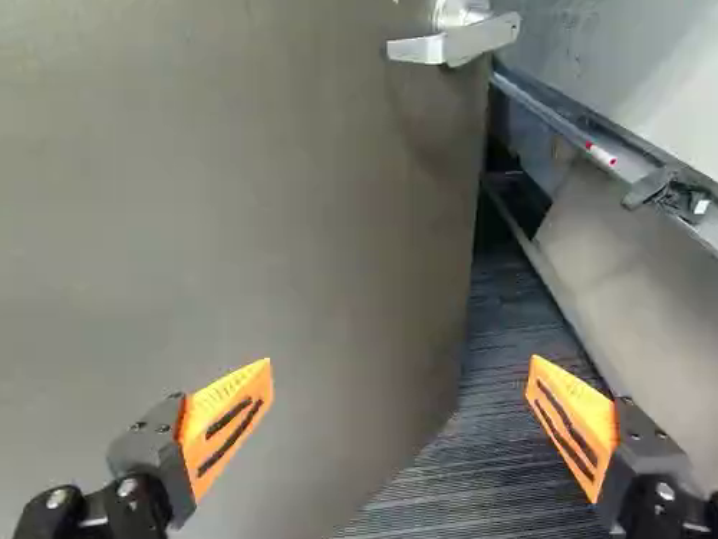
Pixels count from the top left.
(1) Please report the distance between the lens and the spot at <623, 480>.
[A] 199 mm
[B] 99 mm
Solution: B
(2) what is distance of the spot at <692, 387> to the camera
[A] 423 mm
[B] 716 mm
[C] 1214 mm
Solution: B
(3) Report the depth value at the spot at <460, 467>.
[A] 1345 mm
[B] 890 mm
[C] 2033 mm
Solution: B
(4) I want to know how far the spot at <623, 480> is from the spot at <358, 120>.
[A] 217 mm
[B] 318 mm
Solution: B
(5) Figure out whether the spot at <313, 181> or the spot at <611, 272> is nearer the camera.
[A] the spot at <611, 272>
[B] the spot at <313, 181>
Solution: B
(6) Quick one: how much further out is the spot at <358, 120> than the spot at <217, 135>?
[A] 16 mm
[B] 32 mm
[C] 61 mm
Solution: C
